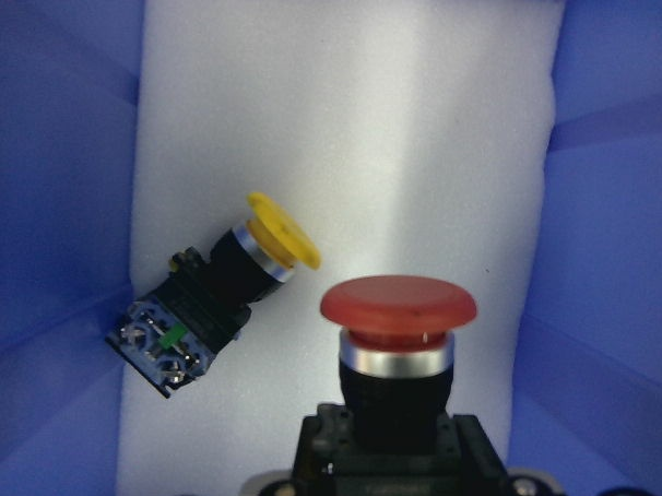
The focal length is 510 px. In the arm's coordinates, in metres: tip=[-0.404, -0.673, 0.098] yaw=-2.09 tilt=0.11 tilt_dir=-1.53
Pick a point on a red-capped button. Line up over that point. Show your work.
Red-capped button: at (406, 306)
Going straight down, the gripper lands at: (389, 445)
Offset right in the image ~ 0.000 m
Offset up in the image ~ 0.048 m
Image right, in the arm's axes = (cos(yaw), sin(yaw)) = (cos(-2.09), sin(-2.09)) = (-0.496, -0.868)
Image up, in the arm's axes = (-sin(yaw), cos(yaw)) = (0.868, -0.496)
Move = offset right * image right + offset up * image up = 0.000 * (-0.496, -0.868) + 0.048 * (0.868, -0.496) = (0.042, -0.024) m
Target = tip + move = (-0.404, -0.673) + (0.042, -0.024) = (-0.362, -0.697) m
Distance to move = sqrt(0.042**2 + (-0.024)**2) = 0.048 m
Already lined up (within 0.02 m)? 0.048 >= 0.02, so no
